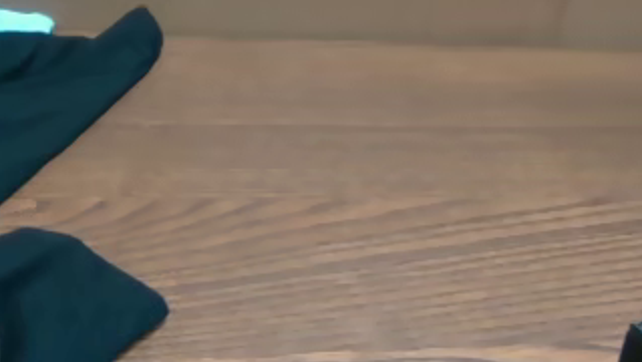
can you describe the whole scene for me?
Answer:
dark fabric comes in from the left side in two parts, with a bit of something bright aqua at the top left corner. most of the view is a bare surface with streaky grain, and a small dark object pokes in at the bottom right.
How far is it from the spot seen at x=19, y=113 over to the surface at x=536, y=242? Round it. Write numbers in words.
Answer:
thirty-five centimetres
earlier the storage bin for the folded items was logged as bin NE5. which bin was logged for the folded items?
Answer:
it was bin NE5.
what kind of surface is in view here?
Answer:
a brown wood-grain surface
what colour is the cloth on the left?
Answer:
dark navy or teal
